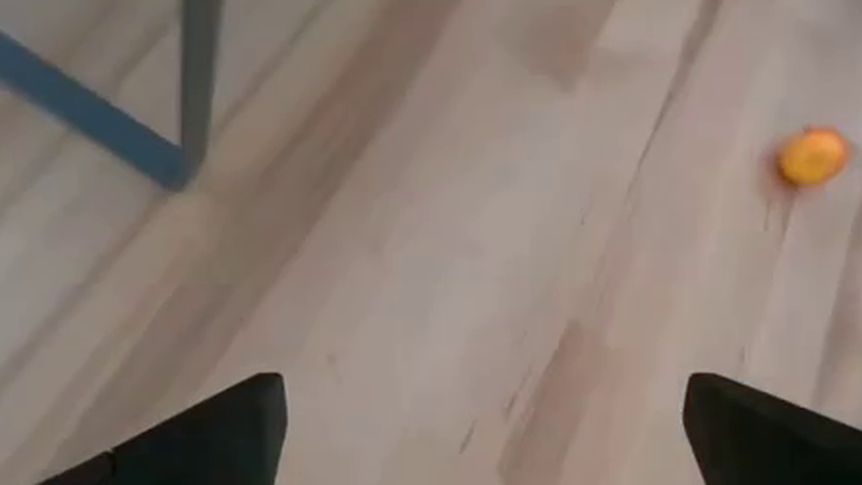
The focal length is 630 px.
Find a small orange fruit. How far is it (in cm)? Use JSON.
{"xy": [812, 157], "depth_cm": 32.3}
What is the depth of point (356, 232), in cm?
24.5
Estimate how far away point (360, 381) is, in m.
0.230
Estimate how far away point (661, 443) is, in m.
0.269
